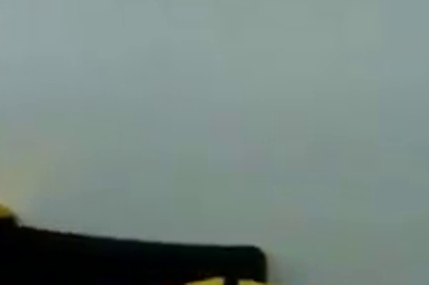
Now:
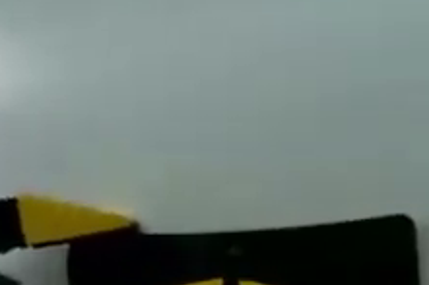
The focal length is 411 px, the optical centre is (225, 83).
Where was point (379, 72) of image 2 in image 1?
[271, 123]
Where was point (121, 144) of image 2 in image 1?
[19, 134]
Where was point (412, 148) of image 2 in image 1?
[287, 195]
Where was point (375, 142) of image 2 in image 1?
[254, 183]
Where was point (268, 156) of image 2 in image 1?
[155, 175]
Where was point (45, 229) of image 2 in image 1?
out of view
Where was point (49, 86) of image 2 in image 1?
out of view
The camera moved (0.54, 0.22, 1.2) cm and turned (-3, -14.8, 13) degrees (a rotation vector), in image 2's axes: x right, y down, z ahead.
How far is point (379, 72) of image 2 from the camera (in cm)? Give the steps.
Same point in image 1: (271, 123)
Lens distortion: too large to triangulate
Estimated depth ≈ 12.7 cm
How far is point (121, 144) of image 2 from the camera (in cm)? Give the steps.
Same point in image 1: (19, 134)
Lens distortion: too large to triangulate
Estimated depth ≈ 18.2 cm
